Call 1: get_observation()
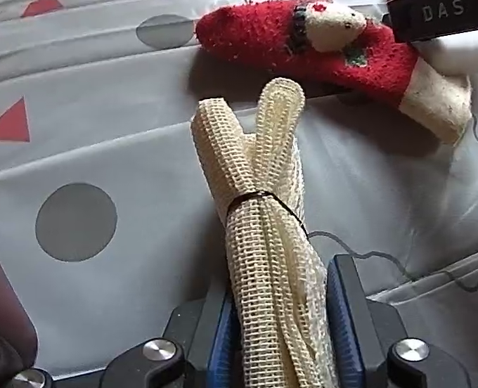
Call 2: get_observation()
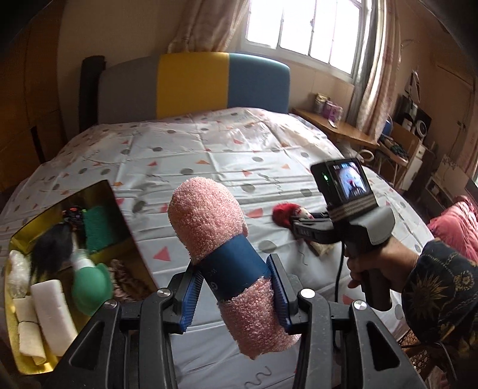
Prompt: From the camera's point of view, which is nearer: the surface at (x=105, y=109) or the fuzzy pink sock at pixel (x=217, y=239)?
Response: the fuzzy pink sock at pixel (x=217, y=239)

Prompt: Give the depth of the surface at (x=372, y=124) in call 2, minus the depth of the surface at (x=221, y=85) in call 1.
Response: 97.6 centimetres

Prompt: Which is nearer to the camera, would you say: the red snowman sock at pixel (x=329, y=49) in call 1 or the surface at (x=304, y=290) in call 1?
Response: the surface at (x=304, y=290) in call 1

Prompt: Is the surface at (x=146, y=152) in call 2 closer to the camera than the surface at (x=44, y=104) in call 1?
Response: no

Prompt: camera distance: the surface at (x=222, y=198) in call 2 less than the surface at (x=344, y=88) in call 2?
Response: yes

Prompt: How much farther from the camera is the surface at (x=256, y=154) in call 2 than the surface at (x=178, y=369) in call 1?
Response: 43.9 centimetres

